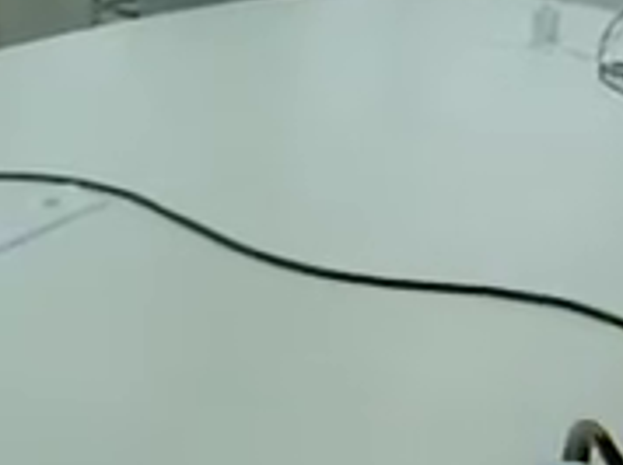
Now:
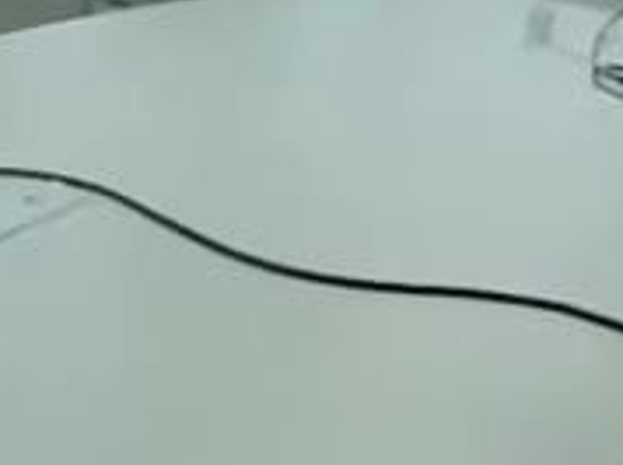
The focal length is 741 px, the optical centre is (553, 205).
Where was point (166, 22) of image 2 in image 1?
[176, 32]
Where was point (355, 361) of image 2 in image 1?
[368, 354]
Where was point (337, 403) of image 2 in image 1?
[351, 394]
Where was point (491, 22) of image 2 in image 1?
[497, 24]
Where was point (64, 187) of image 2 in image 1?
[83, 190]
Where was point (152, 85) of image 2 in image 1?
[164, 93]
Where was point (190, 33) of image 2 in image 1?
[201, 41]
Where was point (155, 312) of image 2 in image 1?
[173, 311]
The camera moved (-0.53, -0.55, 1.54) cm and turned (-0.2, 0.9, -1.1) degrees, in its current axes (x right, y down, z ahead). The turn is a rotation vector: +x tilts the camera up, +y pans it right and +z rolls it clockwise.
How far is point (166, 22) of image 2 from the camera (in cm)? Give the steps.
Match in image 1: (176, 32)
Lens distortion: too large to triangulate
Depth: about 113.3 cm
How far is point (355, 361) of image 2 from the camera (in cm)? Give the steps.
Match in image 1: (368, 354)
Lens distortion: too large to triangulate
Depth: about 44.0 cm
